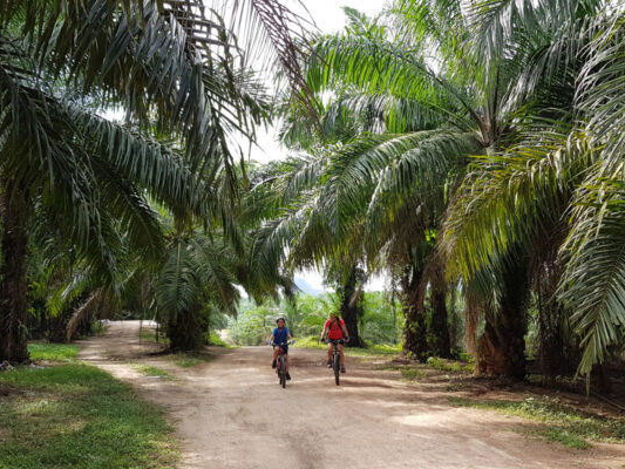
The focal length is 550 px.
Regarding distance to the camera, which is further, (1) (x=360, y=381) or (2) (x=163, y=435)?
(1) (x=360, y=381)

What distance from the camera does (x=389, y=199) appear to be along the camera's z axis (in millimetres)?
9212

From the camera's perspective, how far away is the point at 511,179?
6177 mm

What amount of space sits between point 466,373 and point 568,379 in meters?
2.23

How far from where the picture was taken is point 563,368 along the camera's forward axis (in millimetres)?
11391

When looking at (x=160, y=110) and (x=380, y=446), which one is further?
(x=380, y=446)

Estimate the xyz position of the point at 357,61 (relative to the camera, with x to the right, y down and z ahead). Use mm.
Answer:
(743, -2888, 9280)

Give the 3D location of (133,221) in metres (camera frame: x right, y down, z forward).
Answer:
(-2.89, -0.22, 8.88)

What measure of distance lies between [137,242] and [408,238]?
5290 millimetres

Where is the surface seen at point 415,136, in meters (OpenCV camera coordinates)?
(1.78, -1.69, 9.63)

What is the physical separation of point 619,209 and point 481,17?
2.80 metres

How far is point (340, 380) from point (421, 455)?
619cm

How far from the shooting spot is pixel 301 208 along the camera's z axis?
37.2ft

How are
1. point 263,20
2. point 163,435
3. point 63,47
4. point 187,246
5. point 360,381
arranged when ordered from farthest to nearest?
point 187,246 → point 360,381 → point 163,435 → point 63,47 → point 263,20

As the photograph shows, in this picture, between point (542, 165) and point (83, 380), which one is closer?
point (542, 165)

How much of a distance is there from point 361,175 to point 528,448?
456cm

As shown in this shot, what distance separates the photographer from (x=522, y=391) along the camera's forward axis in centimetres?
1024

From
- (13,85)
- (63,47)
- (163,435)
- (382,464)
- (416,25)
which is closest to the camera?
(63,47)

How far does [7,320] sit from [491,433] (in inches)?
403

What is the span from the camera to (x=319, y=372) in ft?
45.1

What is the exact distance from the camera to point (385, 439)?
6630mm

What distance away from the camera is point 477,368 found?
1175 centimetres

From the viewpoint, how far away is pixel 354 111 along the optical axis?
37.1 feet
